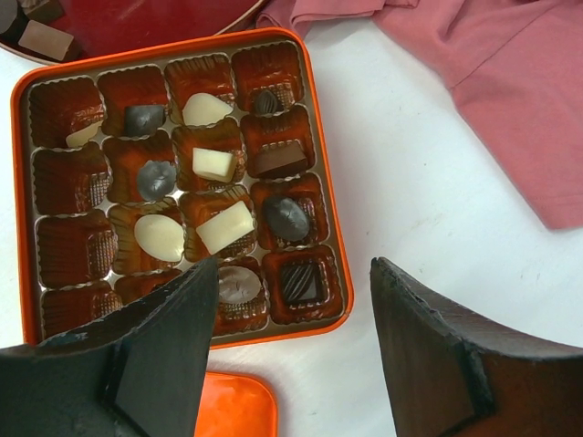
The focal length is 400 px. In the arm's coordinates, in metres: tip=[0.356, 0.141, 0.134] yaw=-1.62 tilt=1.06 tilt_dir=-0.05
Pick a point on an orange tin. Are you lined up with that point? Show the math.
Orange tin: pixel (88, 269)
Where the gripper would land, going straight down: (295, 274)
Gap right in the picture ≈ -0.141 m
Gap up in the picture ≈ 0.003 m
Picture right, in the arm's axes = (cos(yaw), sin(yaw)) = (cos(-1.62), sin(-1.62)) = (-0.049, -0.999)
Picture up, in the arm's axes = (-sin(yaw), cos(yaw)) = (0.999, -0.049)
Move = gap right × picture right + gap up × picture up = -0.141 × (-0.049, -0.999) + 0.003 × (0.999, -0.049) = (0.010, 0.141) m
Target = tip + move = (0.356, 0.141) + (0.010, 0.141) = (0.366, 0.282) m
Distance to move = √(0.010² + 0.141²) = 0.141 m
Lined up (within 0.02 m)? 0.141 ≥ 0.02, so no
